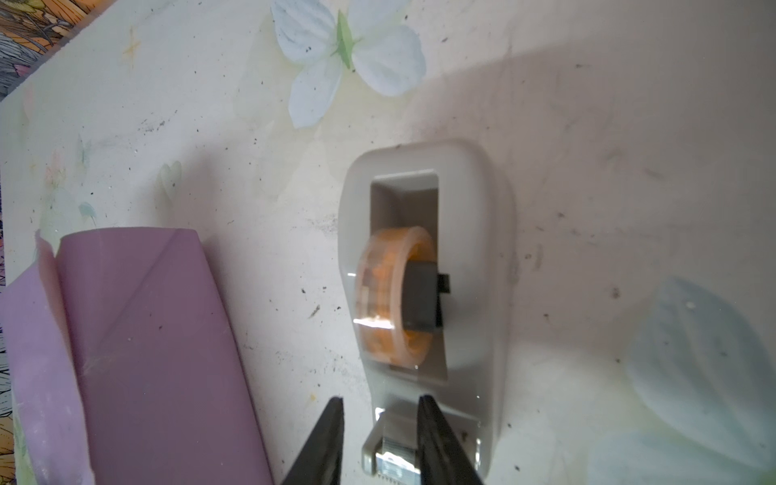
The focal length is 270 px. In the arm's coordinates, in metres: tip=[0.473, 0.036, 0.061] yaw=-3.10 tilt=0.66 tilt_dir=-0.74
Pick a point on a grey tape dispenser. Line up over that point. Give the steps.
Grey tape dispenser: at (470, 251)
Spot straight below the gripper: (394, 393)
Error right in the image: about 0.032 m
Error up in the image: about 0.052 m
Image right, in the arm's axes = (cos(yaw), sin(yaw)) = (cos(-3.10), sin(-3.10)) = (-0.999, -0.042)
Image up, in the arm's axes = (-sin(yaw), cos(yaw)) = (0.042, -0.999)
Move = error right * image right + error up * image up = 0.032 * (-0.999, -0.042) + 0.052 * (0.042, -0.999) = (-0.030, -0.053) m
New position = tip + move = (0.473, 0.036) + (-0.030, -0.053) = (0.443, -0.017) m
Distance to move = sqrt((-0.030)^2 + (-0.053)^2) = 0.061 m
Lined up already (within 0.02 m)? 0.061 >= 0.02, so no
